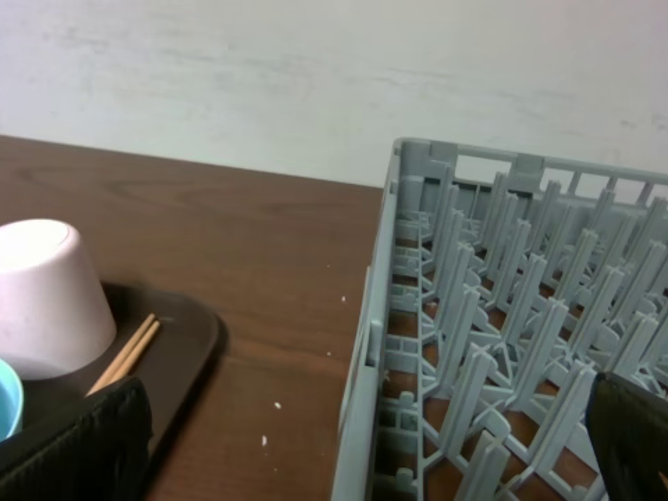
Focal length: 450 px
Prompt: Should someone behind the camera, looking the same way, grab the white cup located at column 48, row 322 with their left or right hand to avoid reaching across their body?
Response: Left.

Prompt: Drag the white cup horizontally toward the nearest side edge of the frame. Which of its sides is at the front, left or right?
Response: Left.

